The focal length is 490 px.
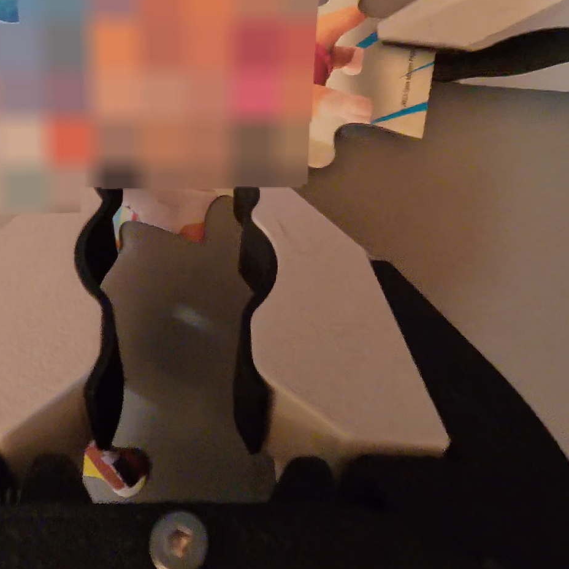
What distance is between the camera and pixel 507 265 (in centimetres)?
18.9

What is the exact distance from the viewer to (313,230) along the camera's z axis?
0.104 metres

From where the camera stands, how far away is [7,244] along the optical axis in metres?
0.088

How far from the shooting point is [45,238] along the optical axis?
90mm

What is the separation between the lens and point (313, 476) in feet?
0.215

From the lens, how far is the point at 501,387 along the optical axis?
0.082m

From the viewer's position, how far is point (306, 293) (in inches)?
3.56

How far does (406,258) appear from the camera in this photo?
17.6cm

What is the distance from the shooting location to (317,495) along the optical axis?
0.064 m
